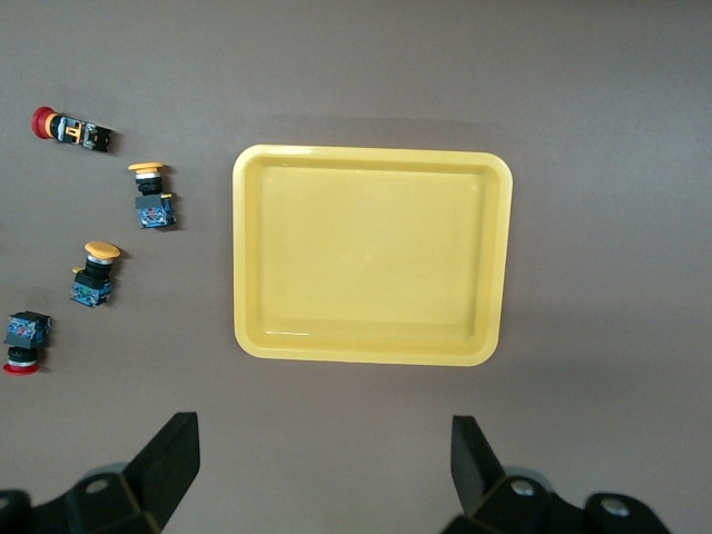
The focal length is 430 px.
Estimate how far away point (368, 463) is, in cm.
60.1
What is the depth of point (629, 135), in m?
0.520
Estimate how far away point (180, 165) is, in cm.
54.0
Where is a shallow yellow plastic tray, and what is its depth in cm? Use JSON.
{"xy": [372, 249], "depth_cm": 55.1}
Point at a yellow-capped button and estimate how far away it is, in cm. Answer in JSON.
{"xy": [102, 250], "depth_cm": 53.5}
